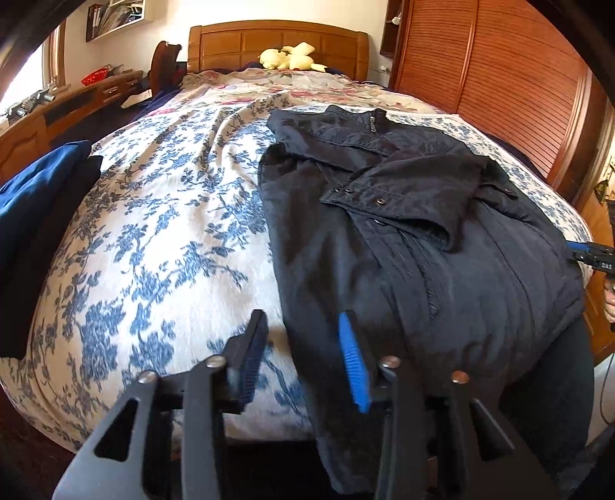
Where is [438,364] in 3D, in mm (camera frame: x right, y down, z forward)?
(82, 67, 117)

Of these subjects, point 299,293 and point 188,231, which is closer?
point 299,293

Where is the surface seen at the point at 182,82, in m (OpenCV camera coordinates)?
(-0.755, -1.071, 1.014)

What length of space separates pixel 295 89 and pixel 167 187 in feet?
3.480

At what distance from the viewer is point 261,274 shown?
0.518ft

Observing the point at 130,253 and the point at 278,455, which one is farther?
the point at 130,253

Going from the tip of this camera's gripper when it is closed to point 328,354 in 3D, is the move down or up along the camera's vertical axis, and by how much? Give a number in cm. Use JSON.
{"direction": "down", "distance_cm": 1.9}

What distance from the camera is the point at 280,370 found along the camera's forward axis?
0.117m

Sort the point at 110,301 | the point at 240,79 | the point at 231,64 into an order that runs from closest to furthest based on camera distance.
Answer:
the point at 110,301 → the point at 240,79 → the point at 231,64

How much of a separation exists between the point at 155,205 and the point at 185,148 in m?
0.190

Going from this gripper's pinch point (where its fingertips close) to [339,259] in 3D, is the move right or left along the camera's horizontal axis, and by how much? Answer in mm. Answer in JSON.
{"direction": "right", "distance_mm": 25}

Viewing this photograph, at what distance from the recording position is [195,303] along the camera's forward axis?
13.3cm

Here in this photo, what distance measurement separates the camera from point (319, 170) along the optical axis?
288 mm

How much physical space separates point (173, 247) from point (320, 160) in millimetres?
218

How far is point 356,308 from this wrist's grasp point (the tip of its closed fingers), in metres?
0.034

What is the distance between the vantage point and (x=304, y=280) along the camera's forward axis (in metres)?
0.150

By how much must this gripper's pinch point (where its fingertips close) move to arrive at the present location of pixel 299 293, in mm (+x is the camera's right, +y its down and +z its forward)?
(-3, -12, 13)

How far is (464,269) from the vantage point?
16.3cm

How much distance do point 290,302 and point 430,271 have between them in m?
0.108

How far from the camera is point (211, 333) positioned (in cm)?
12.2

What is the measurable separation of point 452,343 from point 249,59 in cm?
196.9

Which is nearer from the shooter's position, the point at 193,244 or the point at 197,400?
the point at 197,400

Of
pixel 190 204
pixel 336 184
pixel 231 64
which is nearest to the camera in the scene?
pixel 190 204

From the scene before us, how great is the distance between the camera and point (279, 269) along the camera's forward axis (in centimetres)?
15.3

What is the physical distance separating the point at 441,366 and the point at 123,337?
200 millimetres

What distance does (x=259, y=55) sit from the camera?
1268mm

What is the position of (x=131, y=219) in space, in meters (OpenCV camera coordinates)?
(-0.189, -0.039, 0.204)
